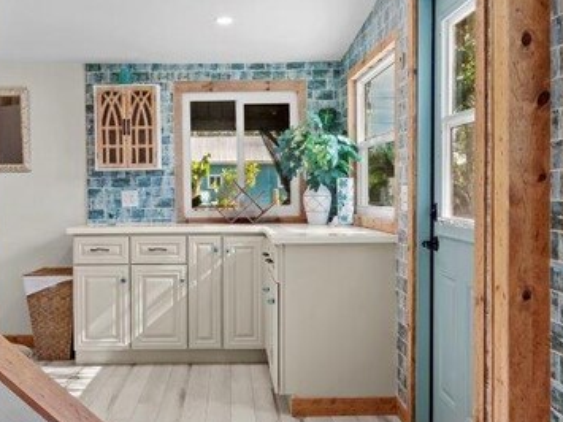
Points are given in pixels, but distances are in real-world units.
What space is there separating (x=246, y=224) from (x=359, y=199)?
888 mm

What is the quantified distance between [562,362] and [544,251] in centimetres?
30

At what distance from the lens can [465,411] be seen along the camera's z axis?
107 inches

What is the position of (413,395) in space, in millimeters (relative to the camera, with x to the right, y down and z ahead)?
(640, 905, 3154)

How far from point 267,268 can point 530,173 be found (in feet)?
7.93

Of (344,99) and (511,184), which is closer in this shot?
(511,184)

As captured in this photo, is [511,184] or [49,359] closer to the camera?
[511,184]

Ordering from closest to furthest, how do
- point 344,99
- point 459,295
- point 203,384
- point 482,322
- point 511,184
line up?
point 511,184 < point 482,322 < point 459,295 < point 203,384 < point 344,99

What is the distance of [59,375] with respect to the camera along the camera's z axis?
13.6 feet

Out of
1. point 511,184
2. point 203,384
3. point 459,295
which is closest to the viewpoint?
point 511,184

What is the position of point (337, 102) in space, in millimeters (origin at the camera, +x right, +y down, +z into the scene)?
(431, -856, 5029)

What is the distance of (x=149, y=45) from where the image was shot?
4.46 m

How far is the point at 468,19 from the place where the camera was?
9.11 feet

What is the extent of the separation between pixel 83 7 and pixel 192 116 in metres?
1.48

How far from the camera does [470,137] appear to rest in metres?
2.74

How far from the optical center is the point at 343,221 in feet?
15.2

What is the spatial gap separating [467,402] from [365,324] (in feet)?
2.74

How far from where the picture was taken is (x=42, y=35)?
13.7 feet

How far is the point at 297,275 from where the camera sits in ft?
11.2

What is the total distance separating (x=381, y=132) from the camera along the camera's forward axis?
13.3 feet

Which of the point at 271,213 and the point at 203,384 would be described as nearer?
the point at 203,384

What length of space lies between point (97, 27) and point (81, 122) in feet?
3.47

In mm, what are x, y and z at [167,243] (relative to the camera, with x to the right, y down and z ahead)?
(-804, 228, 4395)
